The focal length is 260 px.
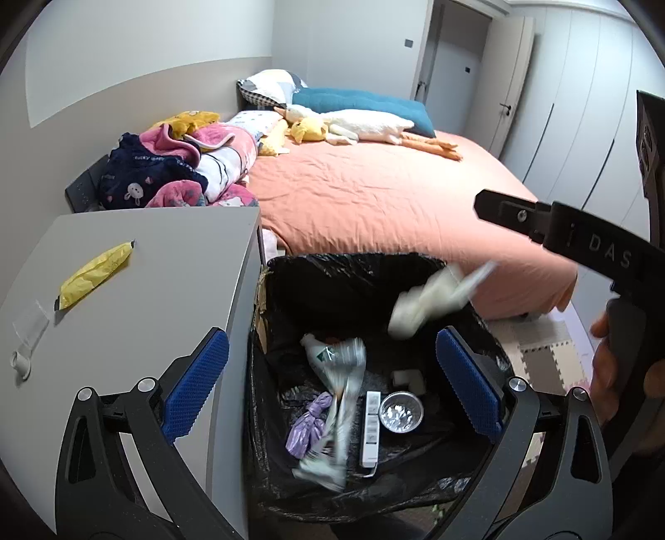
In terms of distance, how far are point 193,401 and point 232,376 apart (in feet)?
0.571

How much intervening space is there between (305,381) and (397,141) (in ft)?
4.614

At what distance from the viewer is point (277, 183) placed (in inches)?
36.80

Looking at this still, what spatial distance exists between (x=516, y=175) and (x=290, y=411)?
268.3 cm

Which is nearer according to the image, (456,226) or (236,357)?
(236,357)

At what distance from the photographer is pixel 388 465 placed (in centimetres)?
34.8

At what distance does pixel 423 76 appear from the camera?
3.106 meters

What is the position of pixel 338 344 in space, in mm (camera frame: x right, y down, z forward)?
(9, 162, 498)

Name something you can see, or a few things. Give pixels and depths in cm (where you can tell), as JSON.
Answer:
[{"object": "purple wrapper", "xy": [310, 428], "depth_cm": 38.9}, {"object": "orange sheet", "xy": [395, 200], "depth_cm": 95.7}, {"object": "grey bedside table", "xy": [166, 291], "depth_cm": 23.3}, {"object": "foil cup", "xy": [401, 411], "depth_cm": 41.6}, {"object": "yellow wrapper", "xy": [94, 274]}, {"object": "crushed clear bottle", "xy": [337, 353]}]

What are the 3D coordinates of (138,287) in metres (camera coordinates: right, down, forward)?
(-0.222, 0.027, 0.229)

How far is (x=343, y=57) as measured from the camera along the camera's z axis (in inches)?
80.41

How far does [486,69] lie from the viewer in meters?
2.018

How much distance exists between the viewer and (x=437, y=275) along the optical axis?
0.417 metres

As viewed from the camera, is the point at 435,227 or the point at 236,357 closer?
the point at 236,357

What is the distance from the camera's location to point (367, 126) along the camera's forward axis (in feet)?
4.366

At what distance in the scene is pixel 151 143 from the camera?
1.484 ft

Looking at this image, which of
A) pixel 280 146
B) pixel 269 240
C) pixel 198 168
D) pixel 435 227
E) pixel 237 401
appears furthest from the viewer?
pixel 280 146

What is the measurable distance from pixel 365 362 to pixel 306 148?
1.080 meters
